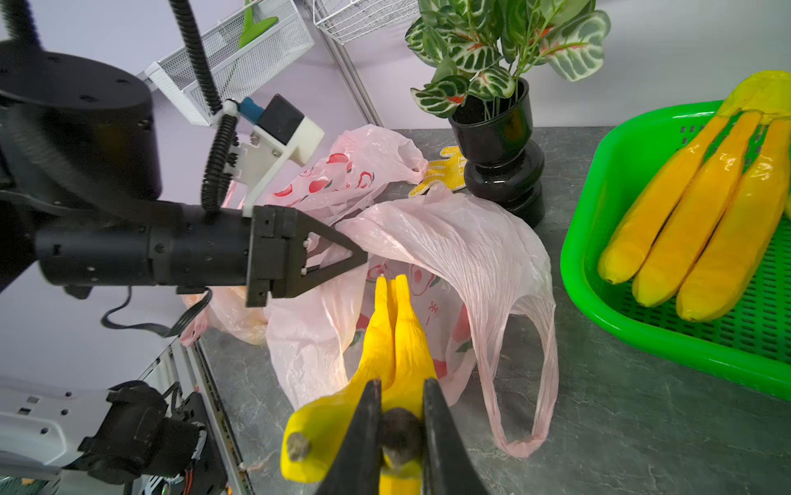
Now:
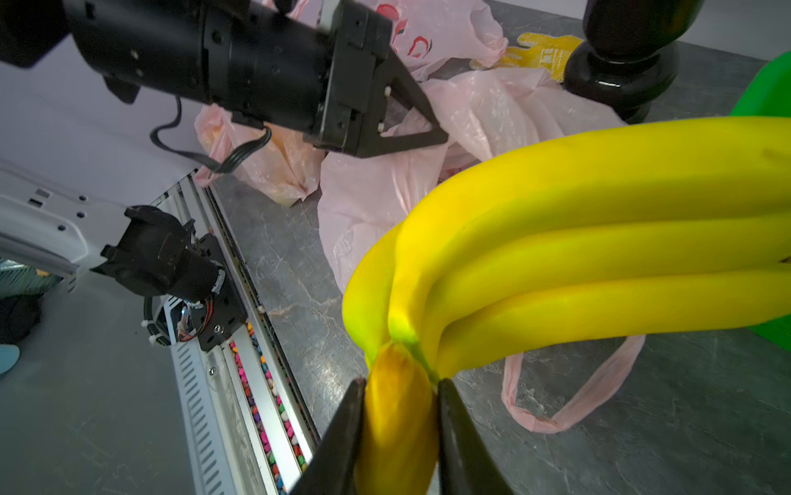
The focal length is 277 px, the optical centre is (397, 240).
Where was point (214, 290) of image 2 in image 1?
[194, 456]
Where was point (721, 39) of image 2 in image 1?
[589, 118]
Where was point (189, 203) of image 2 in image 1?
[178, 364]
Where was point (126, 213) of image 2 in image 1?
[108, 398]
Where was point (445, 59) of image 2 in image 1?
[385, 184]
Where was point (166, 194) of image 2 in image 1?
[158, 360]
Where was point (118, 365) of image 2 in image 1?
out of view
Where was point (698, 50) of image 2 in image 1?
[575, 130]
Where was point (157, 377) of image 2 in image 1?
out of view
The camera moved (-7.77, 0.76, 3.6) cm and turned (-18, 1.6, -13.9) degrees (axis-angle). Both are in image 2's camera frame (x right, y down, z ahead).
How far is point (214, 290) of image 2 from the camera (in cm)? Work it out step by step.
Match in image 1: (194, 456)
Lens distortion: small, but non-square pixels can throw off triangulation
Depth by eye ≈ 41.8 cm
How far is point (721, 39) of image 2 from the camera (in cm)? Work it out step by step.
Match in image 1: (589, 118)
Lens distortion: small, but non-square pixels can throw off triangulation
Depth by eye ≈ 39.1 cm
